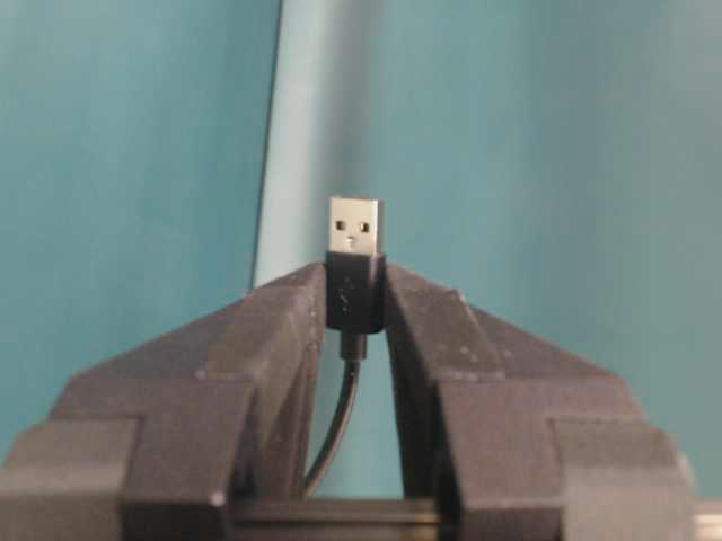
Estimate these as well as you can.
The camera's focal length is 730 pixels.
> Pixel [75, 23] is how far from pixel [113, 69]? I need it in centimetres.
3.1 cm
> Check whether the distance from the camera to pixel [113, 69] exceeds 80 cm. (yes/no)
no
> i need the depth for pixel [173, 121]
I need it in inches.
15.6 in
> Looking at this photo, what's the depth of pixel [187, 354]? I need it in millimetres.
92 mm
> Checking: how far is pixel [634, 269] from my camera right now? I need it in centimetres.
42.9 cm
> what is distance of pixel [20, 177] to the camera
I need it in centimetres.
32.3 cm
